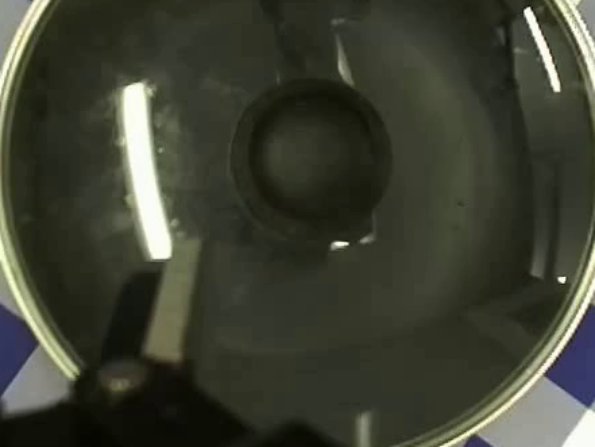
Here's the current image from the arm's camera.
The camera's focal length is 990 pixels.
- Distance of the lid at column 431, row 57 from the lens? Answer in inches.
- about 18.4 inches
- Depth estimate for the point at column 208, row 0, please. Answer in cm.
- about 45.2 centimetres
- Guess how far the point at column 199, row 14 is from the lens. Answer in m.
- about 0.454 metres
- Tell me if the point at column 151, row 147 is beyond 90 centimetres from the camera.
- no
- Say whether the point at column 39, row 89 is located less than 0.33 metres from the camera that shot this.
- no
